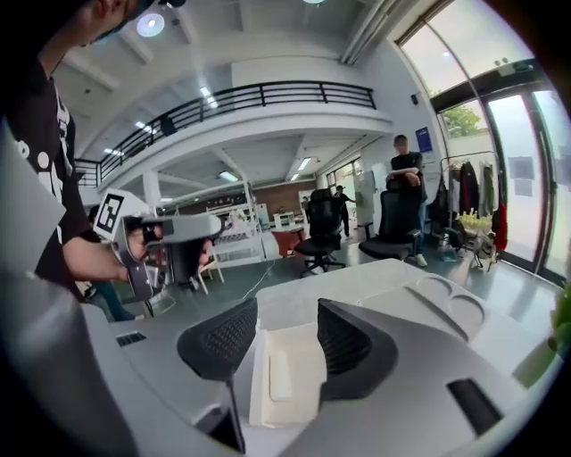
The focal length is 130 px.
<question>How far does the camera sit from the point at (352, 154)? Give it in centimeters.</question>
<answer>400</answer>
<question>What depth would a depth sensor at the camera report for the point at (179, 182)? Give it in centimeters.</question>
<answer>373</answer>
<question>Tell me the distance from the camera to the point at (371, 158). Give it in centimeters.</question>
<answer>317</answer>
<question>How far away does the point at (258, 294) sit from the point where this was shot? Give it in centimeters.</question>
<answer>48</answer>
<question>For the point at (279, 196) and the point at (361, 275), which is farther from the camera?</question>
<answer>point at (279, 196)</answer>
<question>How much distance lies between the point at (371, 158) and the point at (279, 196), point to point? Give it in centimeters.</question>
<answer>345</answer>
